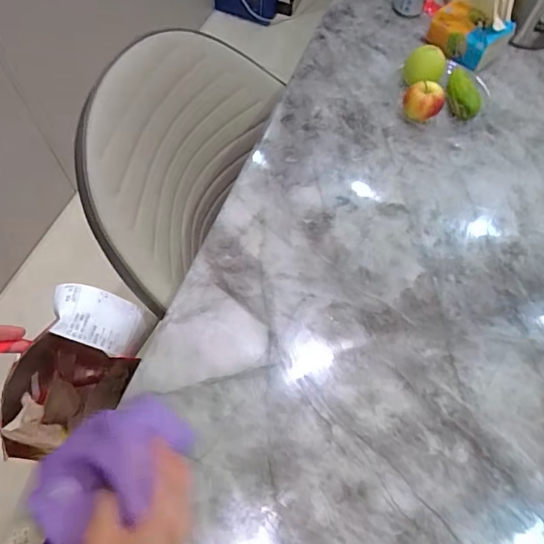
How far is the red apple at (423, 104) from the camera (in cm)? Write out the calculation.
Endpoints: (402, 101), (445, 101)
Physical span ≈ 7.6 cm
Apparent span = 445 - 402 = 43 px
Focal length ≈ 430 px
Depth = focal length × physical span / apparent span = 430 × 7.6 / 43 = 76.0 cm
